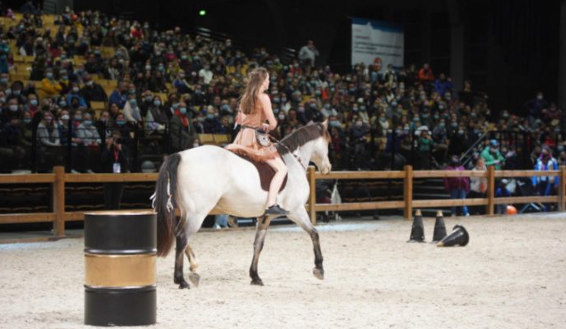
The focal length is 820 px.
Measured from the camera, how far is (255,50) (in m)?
30.6

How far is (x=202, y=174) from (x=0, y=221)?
639 centimetres

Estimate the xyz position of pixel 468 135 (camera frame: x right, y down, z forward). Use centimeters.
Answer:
(600, -93, 2647)

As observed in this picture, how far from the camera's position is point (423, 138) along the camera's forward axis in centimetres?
2406

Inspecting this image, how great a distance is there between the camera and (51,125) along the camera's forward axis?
17.4m

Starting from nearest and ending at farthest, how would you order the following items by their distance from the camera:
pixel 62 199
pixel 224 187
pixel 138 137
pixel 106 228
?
pixel 106 228 → pixel 224 187 → pixel 62 199 → pixel 138 137

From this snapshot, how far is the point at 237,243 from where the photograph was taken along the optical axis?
15.0 meters

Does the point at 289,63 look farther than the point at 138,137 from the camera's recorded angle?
Yes

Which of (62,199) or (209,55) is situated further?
(209,55)

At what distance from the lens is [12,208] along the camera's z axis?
16719 millimetres

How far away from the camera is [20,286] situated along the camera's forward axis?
973 centimetres

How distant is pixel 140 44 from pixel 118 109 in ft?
18.3

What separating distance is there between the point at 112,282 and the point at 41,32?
754 inches

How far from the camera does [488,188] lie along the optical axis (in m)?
21.9

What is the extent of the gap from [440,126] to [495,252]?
12.5m

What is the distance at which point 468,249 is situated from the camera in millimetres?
14117

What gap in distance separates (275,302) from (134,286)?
2.08 metres

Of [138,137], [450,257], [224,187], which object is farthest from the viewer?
[138,137]

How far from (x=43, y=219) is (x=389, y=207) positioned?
27.3 feet

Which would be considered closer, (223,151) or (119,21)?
(223,151)

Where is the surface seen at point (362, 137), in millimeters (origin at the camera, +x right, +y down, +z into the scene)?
(2226, -758, 22969)

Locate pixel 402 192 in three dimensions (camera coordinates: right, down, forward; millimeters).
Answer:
(3430, 801, 23547)

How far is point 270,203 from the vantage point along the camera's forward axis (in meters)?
9.95
